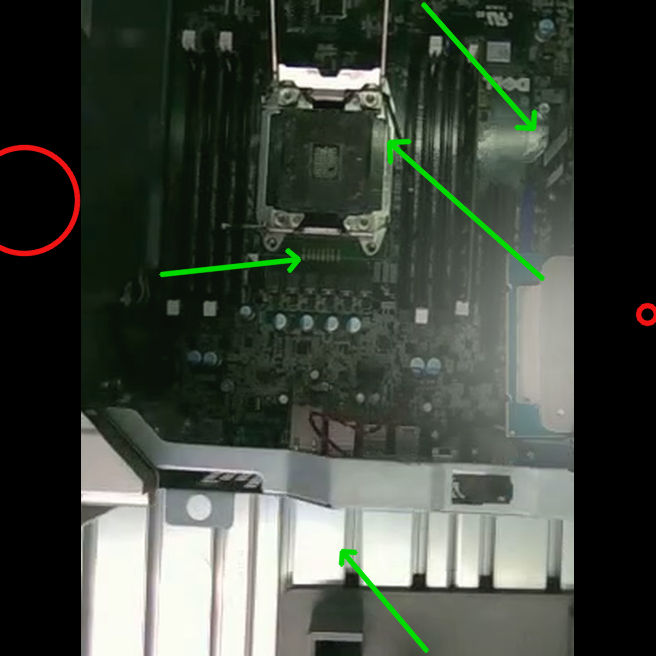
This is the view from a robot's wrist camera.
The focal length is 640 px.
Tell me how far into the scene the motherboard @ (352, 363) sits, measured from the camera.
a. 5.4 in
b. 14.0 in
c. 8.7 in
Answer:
b
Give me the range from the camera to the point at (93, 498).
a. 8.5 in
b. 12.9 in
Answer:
a
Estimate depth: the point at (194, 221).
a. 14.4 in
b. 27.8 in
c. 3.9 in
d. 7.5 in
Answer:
a
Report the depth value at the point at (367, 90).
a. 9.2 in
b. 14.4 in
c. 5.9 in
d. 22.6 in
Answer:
b
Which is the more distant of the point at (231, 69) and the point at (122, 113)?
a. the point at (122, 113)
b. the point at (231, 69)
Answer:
b
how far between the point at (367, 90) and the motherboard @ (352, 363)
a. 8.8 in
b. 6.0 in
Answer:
b
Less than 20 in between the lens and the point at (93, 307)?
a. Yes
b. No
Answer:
a
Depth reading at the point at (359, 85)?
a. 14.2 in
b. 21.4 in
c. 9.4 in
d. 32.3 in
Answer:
a
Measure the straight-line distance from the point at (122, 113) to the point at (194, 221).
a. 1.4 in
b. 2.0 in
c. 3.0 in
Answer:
c
